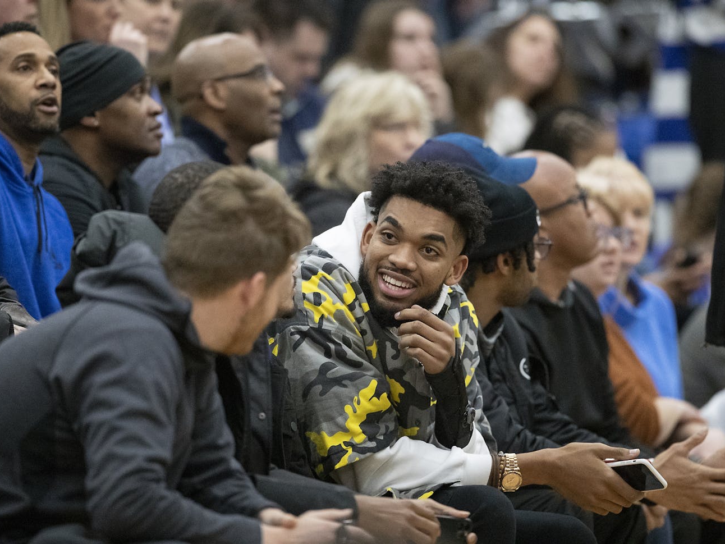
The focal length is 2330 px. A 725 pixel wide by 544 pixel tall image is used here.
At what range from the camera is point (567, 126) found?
13195mm

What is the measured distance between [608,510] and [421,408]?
75cm

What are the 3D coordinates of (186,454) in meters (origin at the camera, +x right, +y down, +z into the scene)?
(-0.37, 0.38, 4.87)

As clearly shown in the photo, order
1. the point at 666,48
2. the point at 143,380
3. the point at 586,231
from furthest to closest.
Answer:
the point at 666,48 → the point at 586,231 → the point at 143,380

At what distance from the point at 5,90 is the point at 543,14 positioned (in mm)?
9581

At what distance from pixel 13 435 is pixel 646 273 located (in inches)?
430

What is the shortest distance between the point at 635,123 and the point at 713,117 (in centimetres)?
139

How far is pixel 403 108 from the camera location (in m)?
11.5

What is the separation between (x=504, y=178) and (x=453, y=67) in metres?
6.56

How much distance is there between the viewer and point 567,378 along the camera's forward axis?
8.92 meters

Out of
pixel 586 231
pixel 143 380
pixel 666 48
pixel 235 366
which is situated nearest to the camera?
pixel 143 380

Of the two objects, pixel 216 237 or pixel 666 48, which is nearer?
pixel 216 237

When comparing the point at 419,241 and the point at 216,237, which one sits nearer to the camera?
the point at 216,237

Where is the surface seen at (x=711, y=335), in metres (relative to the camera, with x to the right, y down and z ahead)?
(1.01, 0.18, 6.77)

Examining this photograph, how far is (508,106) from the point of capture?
15694 millimetres

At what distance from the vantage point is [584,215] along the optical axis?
29.6 ft

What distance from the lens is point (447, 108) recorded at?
14871 millimetres

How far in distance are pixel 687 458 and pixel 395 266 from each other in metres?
1.57

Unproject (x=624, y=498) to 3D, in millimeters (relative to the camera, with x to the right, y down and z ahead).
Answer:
(754, 653, 6723)

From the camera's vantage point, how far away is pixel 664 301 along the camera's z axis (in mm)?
11548

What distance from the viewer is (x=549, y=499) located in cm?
743

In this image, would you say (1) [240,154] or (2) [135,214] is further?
(1) [240,154]

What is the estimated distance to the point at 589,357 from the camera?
9.17 m
